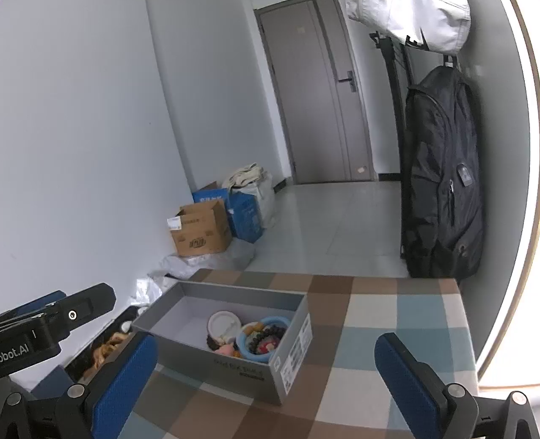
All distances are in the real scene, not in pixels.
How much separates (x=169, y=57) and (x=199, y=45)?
37.2cm

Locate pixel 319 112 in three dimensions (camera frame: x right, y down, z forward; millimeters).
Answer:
(475, -1054, 2379)

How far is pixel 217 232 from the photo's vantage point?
4.004 ft

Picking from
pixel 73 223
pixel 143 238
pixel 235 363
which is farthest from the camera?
pixel 143 238

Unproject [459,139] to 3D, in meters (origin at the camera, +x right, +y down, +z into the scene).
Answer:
(0.318, -0.150, 0.343)

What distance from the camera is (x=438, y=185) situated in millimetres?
387

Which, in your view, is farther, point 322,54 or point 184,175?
point 322,54

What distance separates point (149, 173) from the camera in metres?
1.204

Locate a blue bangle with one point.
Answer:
(256, 343)

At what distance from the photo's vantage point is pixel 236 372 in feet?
0.635

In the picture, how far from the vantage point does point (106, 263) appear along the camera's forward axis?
96.5 cm

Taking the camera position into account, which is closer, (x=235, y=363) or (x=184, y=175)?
(x=235, y=363)

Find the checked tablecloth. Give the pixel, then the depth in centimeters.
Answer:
[366, 316], 28.3 centimeters

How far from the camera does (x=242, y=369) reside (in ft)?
0.617

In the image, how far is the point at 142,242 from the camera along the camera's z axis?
1150 millimetres

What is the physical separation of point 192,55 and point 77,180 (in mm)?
1188

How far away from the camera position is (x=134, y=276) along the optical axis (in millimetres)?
1090

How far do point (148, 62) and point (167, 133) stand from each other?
449 millimetres

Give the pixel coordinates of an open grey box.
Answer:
(218, 371)

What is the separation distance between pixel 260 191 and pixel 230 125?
649mm
